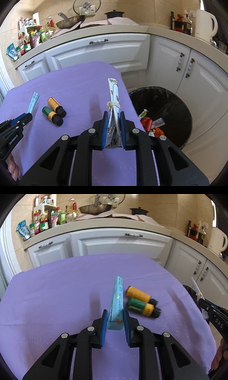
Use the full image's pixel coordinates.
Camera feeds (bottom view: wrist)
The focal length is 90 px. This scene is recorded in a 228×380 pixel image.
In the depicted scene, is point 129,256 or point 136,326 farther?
point 129,256

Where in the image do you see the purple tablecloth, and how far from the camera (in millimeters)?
[56, 294], 185 millimeters

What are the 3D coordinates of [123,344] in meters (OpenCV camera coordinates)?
(0.014, 0.085, 0.119)

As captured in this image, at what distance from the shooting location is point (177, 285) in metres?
0.228

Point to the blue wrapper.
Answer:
(117, 300)

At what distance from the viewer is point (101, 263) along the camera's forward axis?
290 millimetres

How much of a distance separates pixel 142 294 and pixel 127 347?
0.104m

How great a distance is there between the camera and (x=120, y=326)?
10.7cm

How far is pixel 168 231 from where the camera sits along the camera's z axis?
0.497m

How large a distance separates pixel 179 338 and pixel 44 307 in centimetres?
29.9

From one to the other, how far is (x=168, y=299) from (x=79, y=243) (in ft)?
1.698

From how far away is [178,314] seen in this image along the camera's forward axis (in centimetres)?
15.6

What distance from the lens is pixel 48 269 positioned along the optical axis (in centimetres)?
26.3

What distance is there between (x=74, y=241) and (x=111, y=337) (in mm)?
517

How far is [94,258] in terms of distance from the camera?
31.5cm

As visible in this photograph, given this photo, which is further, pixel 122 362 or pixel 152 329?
pixel 152 329

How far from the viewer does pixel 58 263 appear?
29.1cm

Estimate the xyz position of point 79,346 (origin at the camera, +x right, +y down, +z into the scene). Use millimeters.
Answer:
(-27, 42, 52)

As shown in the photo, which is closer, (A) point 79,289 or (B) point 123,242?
(A) point 79,289
